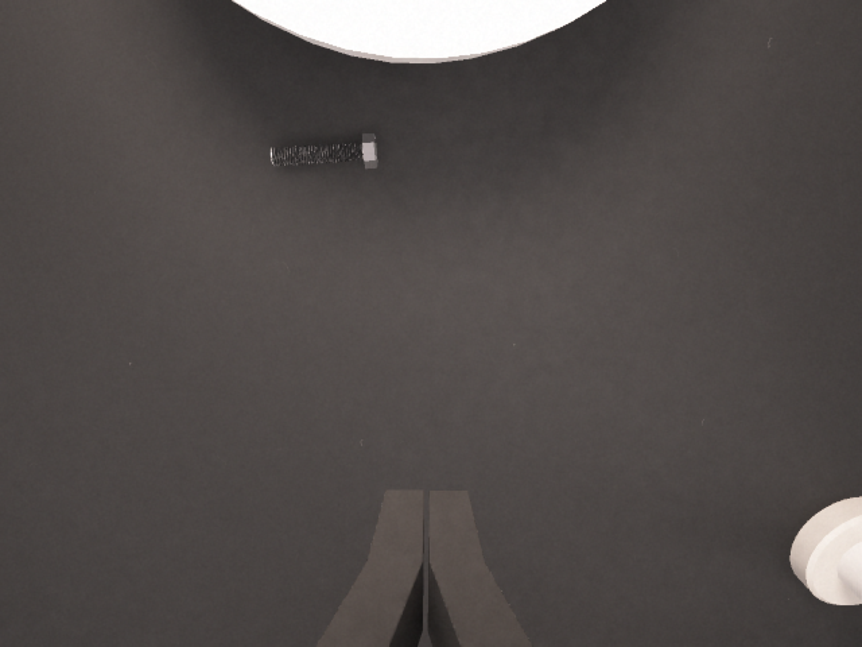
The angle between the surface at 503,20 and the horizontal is 69°.
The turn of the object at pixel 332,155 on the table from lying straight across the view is 3°.
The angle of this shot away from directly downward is 20°.
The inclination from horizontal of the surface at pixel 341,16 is 62°.
